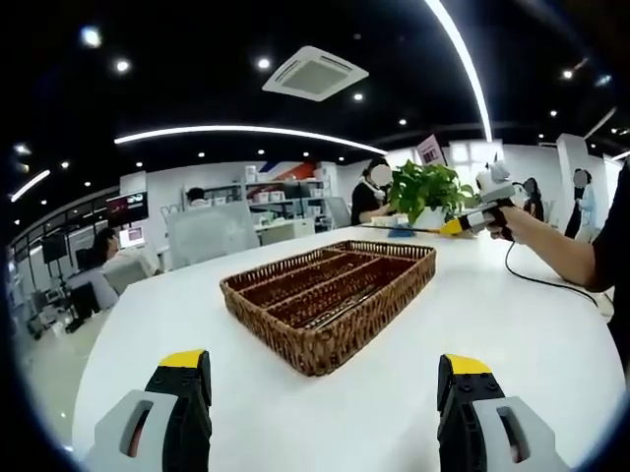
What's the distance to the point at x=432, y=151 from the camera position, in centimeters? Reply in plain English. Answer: From the viewpoint of this photo, the point at x=432, y=151 is 172.4 centimeters away.
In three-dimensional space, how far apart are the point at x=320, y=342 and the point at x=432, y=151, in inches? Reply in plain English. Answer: Between the point at x=320, y=342 and the point at x=432, y=151, the distance is 86.5 inches.
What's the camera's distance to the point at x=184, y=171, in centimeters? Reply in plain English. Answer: The distance between the lens and the point at x=184, y=171 is 390.5 centimeters.
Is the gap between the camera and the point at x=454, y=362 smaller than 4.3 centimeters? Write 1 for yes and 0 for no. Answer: 0
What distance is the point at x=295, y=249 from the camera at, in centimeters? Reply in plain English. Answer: Looking through the camera, the point at x=295, y=249 is about 80.8 centimeters away.
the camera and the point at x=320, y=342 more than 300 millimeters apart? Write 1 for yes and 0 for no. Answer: 0
